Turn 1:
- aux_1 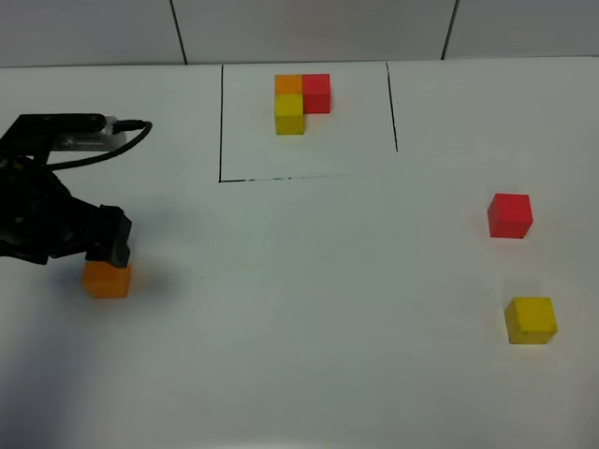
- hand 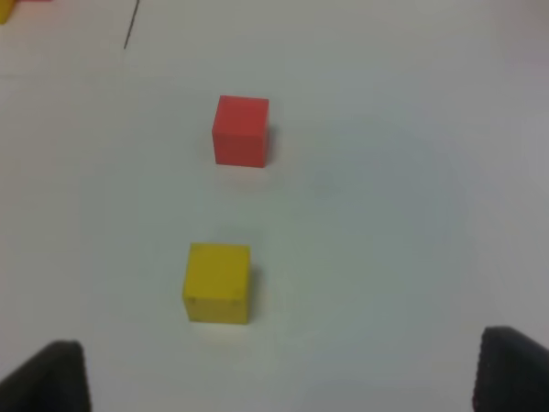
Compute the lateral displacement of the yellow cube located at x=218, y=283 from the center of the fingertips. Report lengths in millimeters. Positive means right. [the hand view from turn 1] -21
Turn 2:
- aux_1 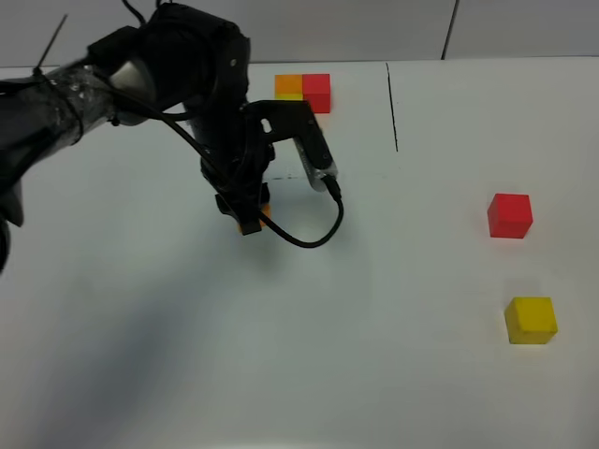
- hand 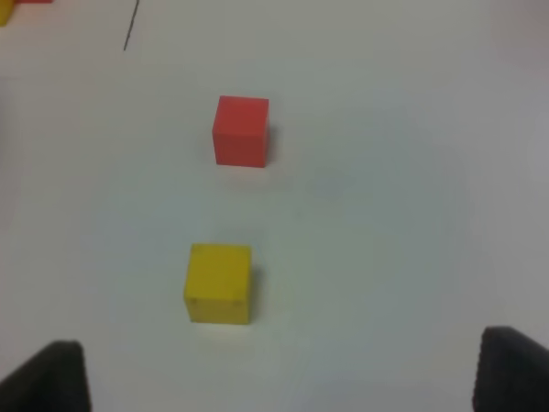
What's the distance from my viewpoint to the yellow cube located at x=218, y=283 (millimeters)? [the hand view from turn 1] 362
